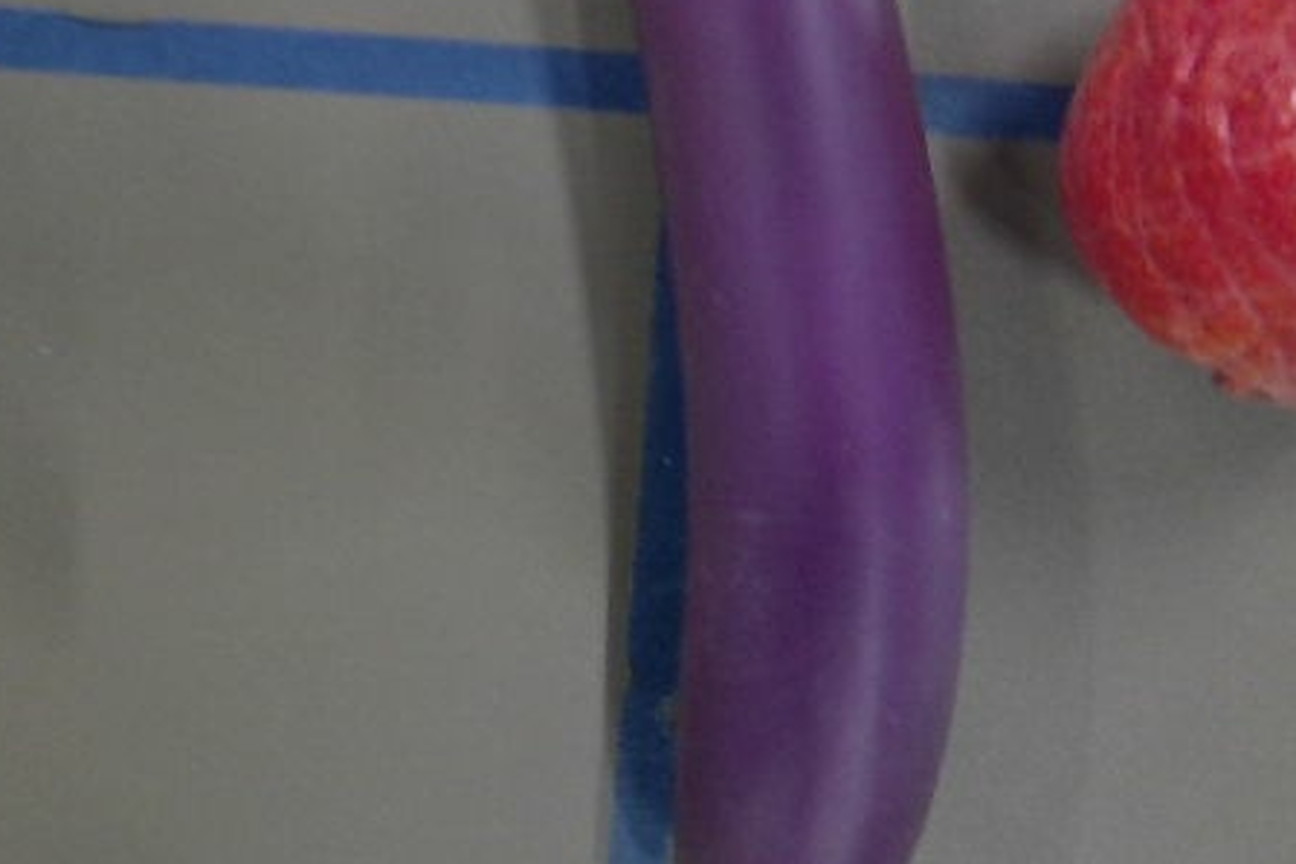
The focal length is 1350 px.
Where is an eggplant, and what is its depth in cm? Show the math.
Pixel: (801, 227)
Opposite edges: (676, 287), (944, 259)
Span in pixels = sqrt((944 - 676)^2 + (287 - 259)^2) = 269 px
Actual span: about 3.9 cm
Depth = focal length * actual span / span in pixels = 1350 * 3.9 / 269 = 19.6 cm
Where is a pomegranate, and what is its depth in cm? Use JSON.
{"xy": [1253, 129], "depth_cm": 16.8}
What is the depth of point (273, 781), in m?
0.225
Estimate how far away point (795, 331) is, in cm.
19.3
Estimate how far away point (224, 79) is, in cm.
22.1
